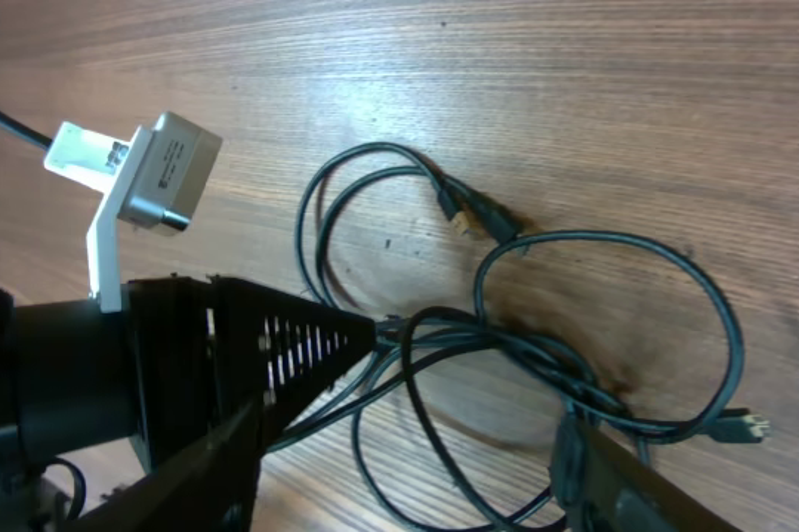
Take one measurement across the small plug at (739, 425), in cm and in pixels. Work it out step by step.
True size ≈ 2.9 cm
Edge pixels: (709, 425), (770, 425)
Size in the image = 770 − 709 = 61 px
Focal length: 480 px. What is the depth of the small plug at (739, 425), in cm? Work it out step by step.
Depth = focal length × true size ÷ size in the image = 480 × 2.9 ÷ 61 = 22.8 cm
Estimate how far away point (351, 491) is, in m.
0.380
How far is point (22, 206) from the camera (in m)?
0.577
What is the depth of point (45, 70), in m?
0.527
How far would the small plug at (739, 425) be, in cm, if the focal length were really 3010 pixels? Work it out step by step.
Depth = focal length × true size ÷ size in the image = 3010 × 2.9 ÷ 61 = 143.1 cm
